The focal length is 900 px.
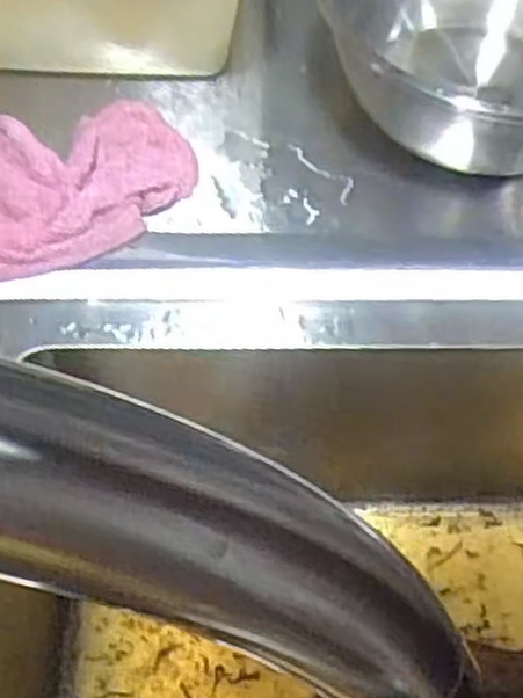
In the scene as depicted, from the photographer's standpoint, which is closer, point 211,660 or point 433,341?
point 433,341

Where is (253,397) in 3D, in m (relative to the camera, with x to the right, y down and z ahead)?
(-0.005, 0.031, 0.567)

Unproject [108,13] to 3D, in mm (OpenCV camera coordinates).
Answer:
(-96, -209, 596)

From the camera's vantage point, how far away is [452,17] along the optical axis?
67.0cm

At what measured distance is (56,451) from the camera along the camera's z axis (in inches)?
3.81

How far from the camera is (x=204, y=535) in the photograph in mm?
101

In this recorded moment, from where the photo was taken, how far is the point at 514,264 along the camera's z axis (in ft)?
1.83

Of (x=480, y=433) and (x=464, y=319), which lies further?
(x=480, y=433)

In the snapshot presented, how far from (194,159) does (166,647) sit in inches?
13.42

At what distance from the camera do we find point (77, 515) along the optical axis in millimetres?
95

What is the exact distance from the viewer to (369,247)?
1.829 ft

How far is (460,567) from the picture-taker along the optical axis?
2.220 ft

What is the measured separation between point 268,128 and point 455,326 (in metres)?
0.20

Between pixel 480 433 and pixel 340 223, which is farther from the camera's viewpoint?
pixel 480 433

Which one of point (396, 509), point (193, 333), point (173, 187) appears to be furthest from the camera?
point (396, 509)

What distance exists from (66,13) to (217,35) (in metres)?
0.10

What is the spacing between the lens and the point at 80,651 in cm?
62.2

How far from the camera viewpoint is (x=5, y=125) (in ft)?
1.93

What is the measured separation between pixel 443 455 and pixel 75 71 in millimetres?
373

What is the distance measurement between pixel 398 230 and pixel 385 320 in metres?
0.07

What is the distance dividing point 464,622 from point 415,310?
0.25m

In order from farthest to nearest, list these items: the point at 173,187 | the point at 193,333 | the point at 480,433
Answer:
1. the point at 480,433
2. the point at 173,187
3. the point at 193,333

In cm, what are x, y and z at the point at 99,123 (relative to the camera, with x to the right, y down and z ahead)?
(-10.4, -14.4, 60.3)
